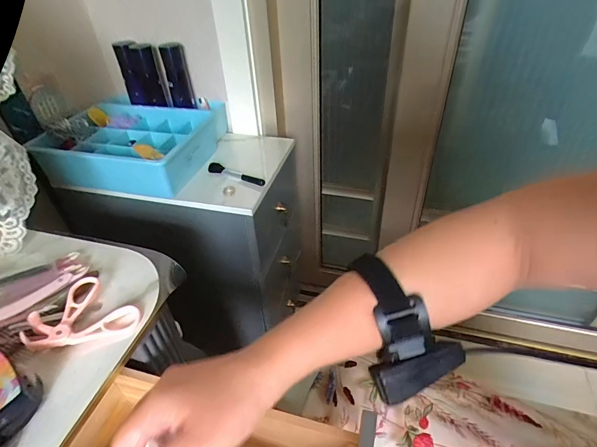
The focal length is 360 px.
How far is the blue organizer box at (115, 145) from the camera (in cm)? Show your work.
Edge pixels: (25, 147), (217, 145)
True size across the line of sight ≈ 38.5 cm
Size in the image = sqrt((217 - 25)^2 + (147 - 145)^2) = 192 px
Depth = focal length * true size / size in the image = 360 * 38.5 / 192 = 72.2 cm
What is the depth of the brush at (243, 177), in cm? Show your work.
Edge pixels: (208, 166), (265, 182)
True size across the line of sight ≈ 10.9 cm
Size in the image = sqrt((265 - 208)^2 + (182 - 166)^2) = 59 px
Depth = focal length * true size / size in the image = 360 * 10.9 / 59 = 66.5 cm
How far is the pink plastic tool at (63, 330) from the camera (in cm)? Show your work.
Edge pixels: (19, 336), (140, 314)
True size across the line of sight ≈ 12.0 cm
Size in the image = sqrt((140 - 19)^2 + (336 - 314)^2) = 123 px
Depth = focal length * true size / size in the image = 360 * 12.0 / 123 = 35.1 cm
